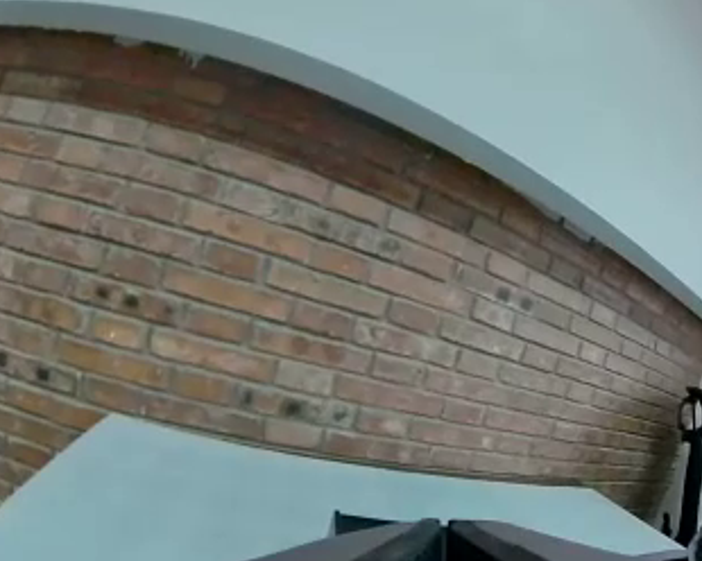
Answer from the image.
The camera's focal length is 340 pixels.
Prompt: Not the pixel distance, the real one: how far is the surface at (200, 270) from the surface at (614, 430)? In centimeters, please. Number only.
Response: 118.4

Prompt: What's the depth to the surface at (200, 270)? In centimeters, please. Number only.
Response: 62.2

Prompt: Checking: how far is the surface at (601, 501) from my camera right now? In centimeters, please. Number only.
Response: 61.2

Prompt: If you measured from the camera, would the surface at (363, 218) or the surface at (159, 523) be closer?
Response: surface at (159, 523)

